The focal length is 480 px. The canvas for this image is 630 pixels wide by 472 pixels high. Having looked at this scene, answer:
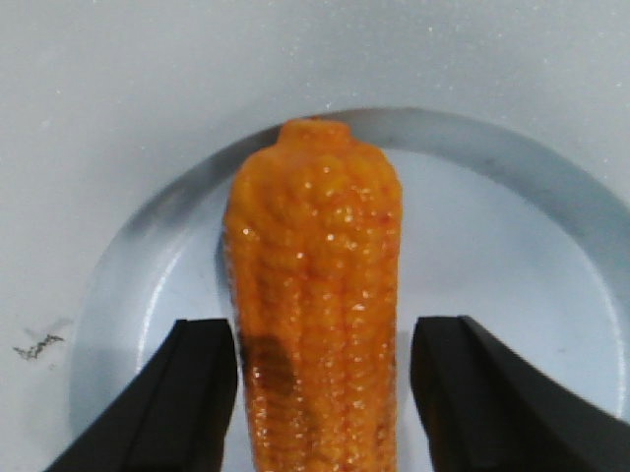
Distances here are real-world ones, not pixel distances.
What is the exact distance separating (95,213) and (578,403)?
0.135 meters

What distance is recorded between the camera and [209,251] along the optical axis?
15.1cm

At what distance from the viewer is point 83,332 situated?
155mm

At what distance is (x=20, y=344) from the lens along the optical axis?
6.27 inches

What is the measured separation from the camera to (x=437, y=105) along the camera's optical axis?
141mm

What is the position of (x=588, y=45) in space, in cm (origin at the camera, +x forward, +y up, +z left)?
(13.7, 5.0, -7.7)

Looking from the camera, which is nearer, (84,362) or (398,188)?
(398,188)

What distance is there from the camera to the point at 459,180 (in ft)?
0.473

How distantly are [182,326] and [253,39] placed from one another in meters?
0.083

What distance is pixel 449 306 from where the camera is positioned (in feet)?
0.498

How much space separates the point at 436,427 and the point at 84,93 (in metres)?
0.130

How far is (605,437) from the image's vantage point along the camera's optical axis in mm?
70

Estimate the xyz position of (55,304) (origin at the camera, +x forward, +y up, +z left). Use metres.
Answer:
(0.157, -0.025, 0.082)

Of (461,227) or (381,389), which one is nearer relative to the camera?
(381,389)

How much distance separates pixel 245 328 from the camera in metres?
0.114

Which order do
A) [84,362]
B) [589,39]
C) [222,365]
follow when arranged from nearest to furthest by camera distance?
1. [222,365]
2. [589,39]
3. [84,362]

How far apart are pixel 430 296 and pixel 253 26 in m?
0.096

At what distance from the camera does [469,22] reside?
137 mm

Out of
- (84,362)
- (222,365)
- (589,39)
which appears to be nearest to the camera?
(222,365)

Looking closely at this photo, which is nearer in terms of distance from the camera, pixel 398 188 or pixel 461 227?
pixel 398 188

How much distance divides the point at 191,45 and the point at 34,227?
7.4 centimetres

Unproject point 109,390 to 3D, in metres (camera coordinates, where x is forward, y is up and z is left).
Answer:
(0.159, -0.054, 0.066)

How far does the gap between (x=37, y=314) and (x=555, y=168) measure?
0.545 feet
